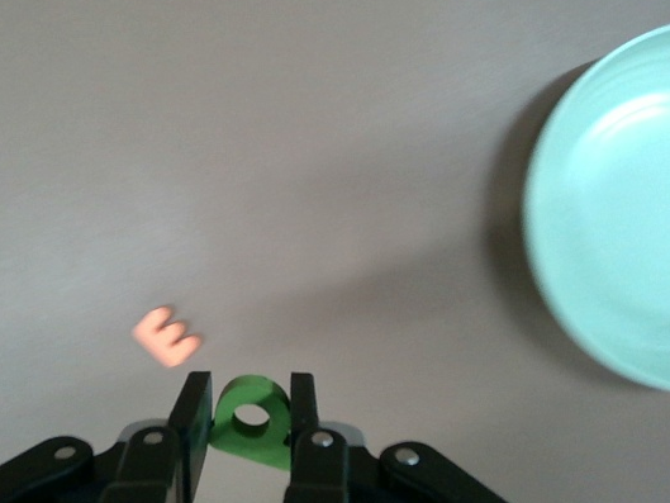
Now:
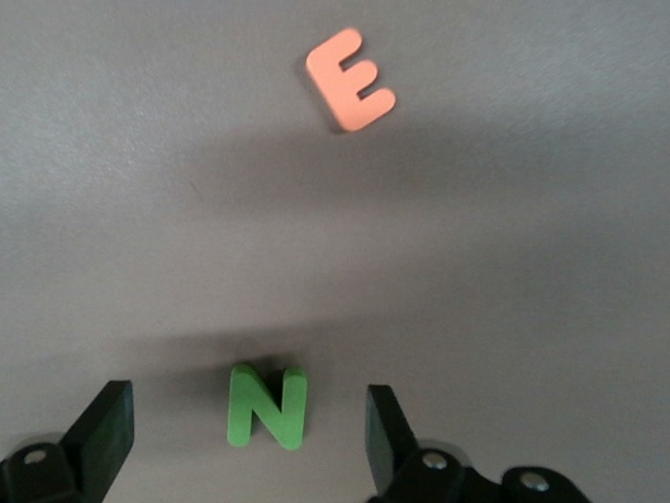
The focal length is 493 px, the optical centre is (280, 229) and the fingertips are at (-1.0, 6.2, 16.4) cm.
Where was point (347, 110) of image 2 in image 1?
[167, 357]
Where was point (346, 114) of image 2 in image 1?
[166, 359]
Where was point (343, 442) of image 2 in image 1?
out of view
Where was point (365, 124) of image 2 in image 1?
[180, 360]
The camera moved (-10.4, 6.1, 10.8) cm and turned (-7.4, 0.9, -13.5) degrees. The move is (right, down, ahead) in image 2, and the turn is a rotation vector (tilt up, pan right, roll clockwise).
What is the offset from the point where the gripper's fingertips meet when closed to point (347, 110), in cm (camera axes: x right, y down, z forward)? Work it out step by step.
In image 1: (167, 357)
Lens distortion: small
With the camera's turn undone = (167, 357) rotated by (7.4, -0.9, 13.5) degrees = (142, 262)
Disparity in x = 142 - 347 = -205 px
Pixels from centre = 142 - 280 = -138 px
Depth = (focal length × move right - pixels from centre × move ahead) / disparity = (493 × (-10.4) - (-138) × 10.8) / (-205) = (-5127.2 - (-1490.4)) / (-205) = -3636.8 / (-205) = 17.7 cm
Right of the camera = (x - centre x) × depth / focal length = (347 - 280) × 17.7 / 493 = 2.4 cm
Down from the camera = (y - centre y) × depth / focal length = (110 - 229) × 17.7 / 493 = -4.3 cm
Offset = (right, down, depth) - fingertips = (2.4, -4.3, 17.7) - (-1.0, 6.2, 16.4) = (3.4, -10.5, 1.3) cm
Between the fingers? no
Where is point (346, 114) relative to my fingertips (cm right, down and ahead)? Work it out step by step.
In image 1: (166, 359)
Lens distortion: small
With the camera's turn undone = (166, 359) rotated by (7.4, -0.9, 13.5) degrees = (141, 263)
Disparity in x = 141 - 346 = -205 px
Pixels from centre = 141 - 280 = -139 px
Depth = (focal length × move right - pixels from centre × move ahead) / disparity = (493 × (-10.4) - (-139) × 10.8) / (-205) = (-5127.2 - (-1501.2)) / (-205) = -3626 / (-205) = 17.7 cm
Right of the camera = (x - centre x) × depth / focal length = (346 - 280) × 17.7 / 493 = 2.4 cm
Down from the camera = (y - centre y) × depth / focal length = (114 - 229) × 17.7 / 493 = -4.1 cm
Offset = (right, down, depth) - fingertips = (2.4, -4.1, 17.7) - (-1.0, 6.2, 16.4) = (3.4, -10.3, 1.3) cm
Between the fingers? no
